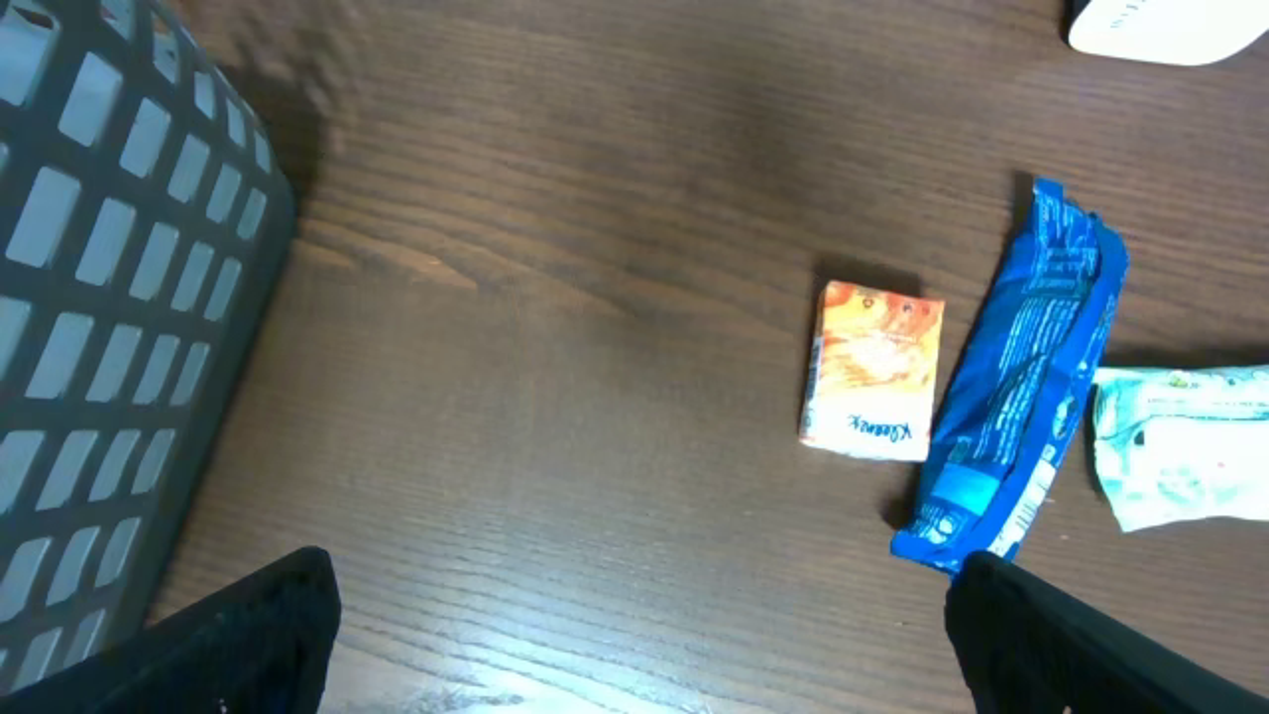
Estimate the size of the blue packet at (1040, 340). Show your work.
True size ≈ 17.9 cm
Edges: (944, 569), (1094, 215)
Size in pixels = √((1094 − 944)² + (569 − 215)²) = 384 px
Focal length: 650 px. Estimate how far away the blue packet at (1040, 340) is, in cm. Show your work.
Distance = focal length × true size ÷ size in pixels = 650 × 17.9 ÷ 384 = 30.3 cm
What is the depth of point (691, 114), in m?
0.338
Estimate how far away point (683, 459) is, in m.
0.312
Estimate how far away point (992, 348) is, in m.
0.300
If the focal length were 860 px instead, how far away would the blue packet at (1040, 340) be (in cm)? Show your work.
Distance = focal length × true size ÷ size in pixels = 860 × 17.9 ÷ 384 = 40.1 cm
